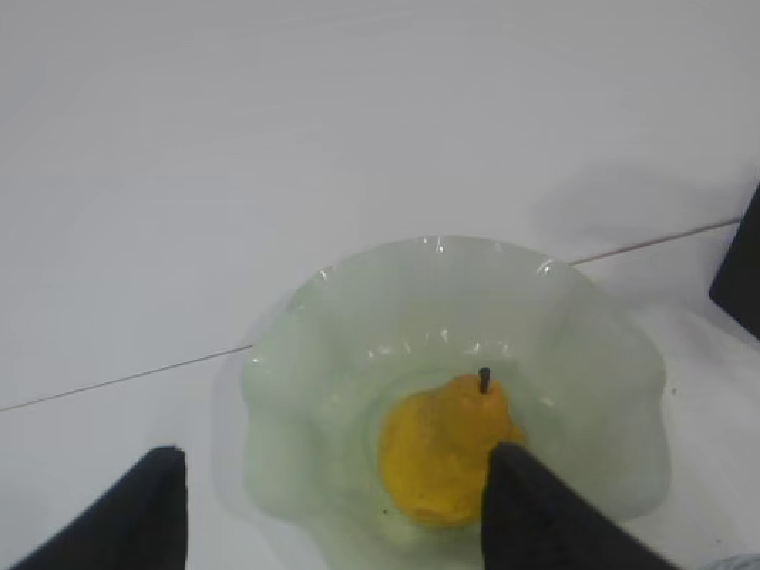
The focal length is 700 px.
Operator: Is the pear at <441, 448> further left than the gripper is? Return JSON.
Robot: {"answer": false}
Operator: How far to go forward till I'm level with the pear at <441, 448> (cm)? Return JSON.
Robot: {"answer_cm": 18.3}
